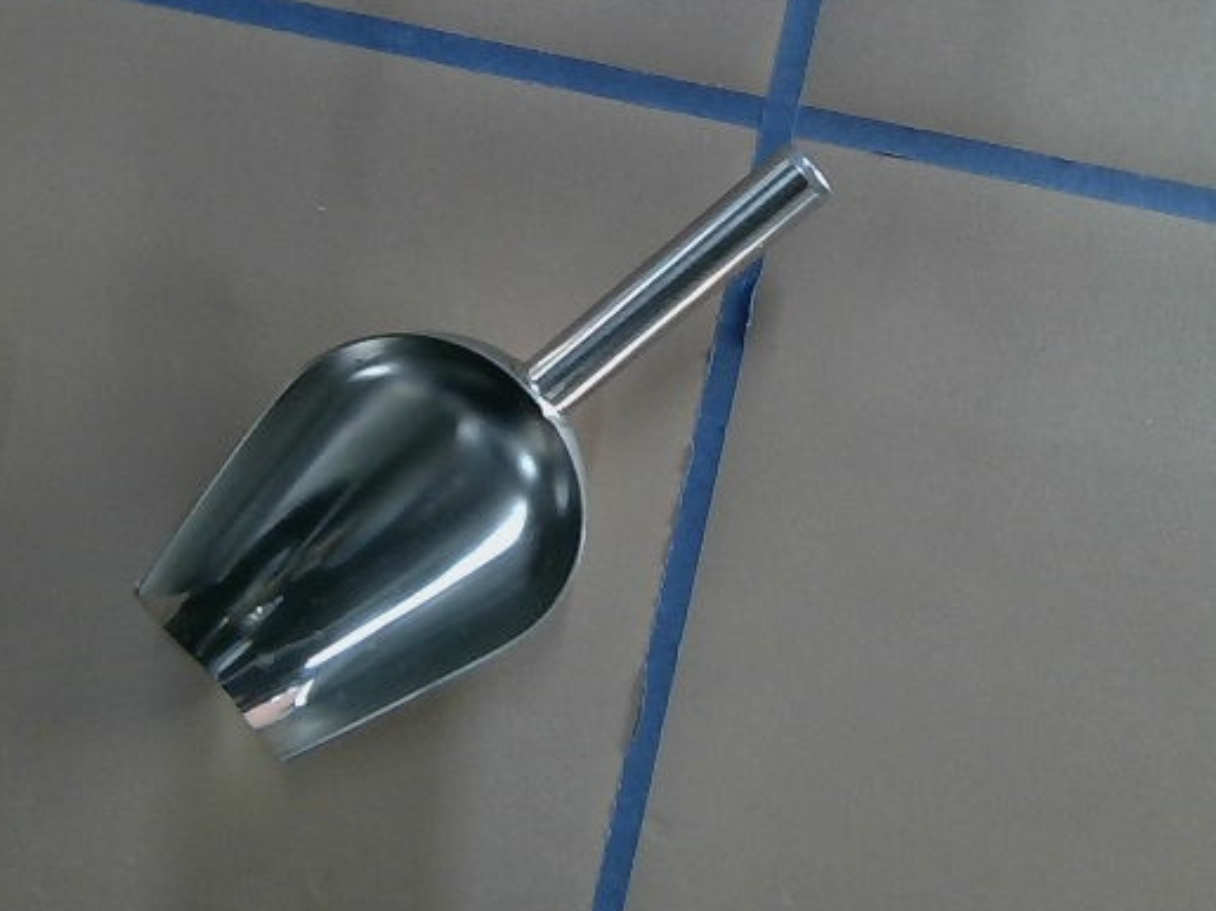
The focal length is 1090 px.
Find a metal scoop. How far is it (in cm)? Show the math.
Position in the image: (369, 546)
Edges: (225, 692), (719, 198)
Size in the image = sqrt((719 - 225)^2 + (692 - 198)^2) = 699 px
True size ≈ 21.3 cm
Depth = focal length * true size / size in the image = 1090 * 21.3 / 699 = 33.2 cm
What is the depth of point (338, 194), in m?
0.34
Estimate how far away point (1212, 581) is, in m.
0.34
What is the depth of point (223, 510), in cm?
32.1
